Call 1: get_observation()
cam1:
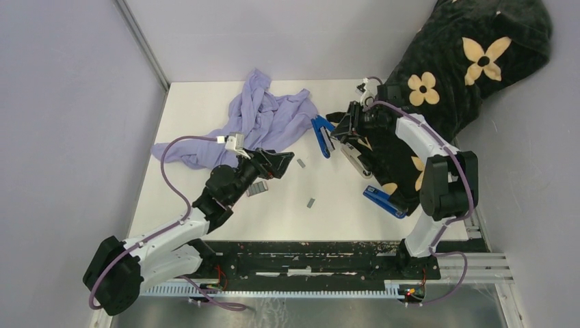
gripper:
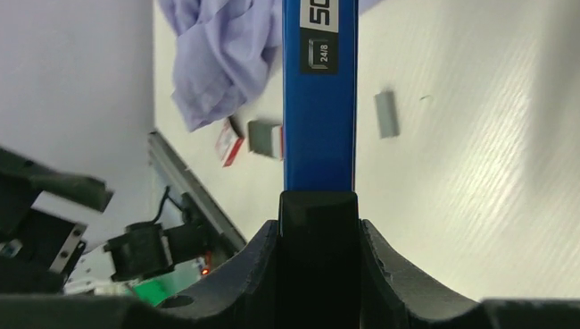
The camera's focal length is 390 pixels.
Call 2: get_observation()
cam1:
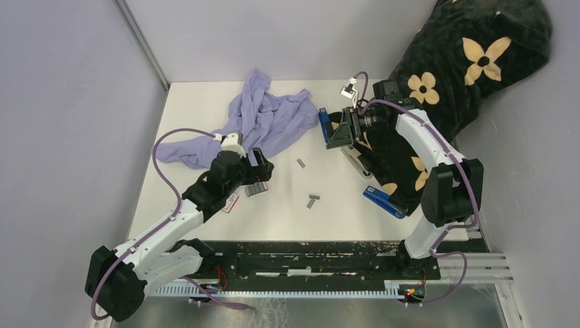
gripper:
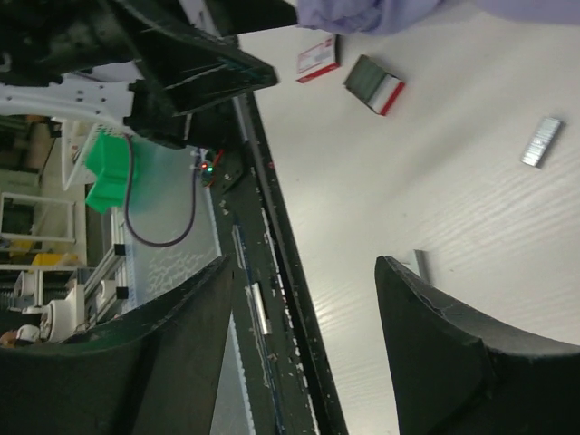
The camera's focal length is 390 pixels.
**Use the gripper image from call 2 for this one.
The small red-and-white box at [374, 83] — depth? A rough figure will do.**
16 in

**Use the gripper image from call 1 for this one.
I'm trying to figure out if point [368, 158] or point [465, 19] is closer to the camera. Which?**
Point [465, 19]

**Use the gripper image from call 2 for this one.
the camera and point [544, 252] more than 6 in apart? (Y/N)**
Y

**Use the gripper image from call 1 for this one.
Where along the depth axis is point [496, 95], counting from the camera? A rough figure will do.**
9 in

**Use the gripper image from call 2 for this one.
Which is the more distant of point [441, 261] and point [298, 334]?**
Point [298, 334]

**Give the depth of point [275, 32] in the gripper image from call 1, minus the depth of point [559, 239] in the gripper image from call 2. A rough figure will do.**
4 in

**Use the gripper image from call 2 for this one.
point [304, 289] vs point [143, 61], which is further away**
Point [304, 289]

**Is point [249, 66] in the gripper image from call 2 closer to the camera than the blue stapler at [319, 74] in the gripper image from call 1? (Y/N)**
N

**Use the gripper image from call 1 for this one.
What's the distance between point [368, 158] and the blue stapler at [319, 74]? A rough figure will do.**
9 in

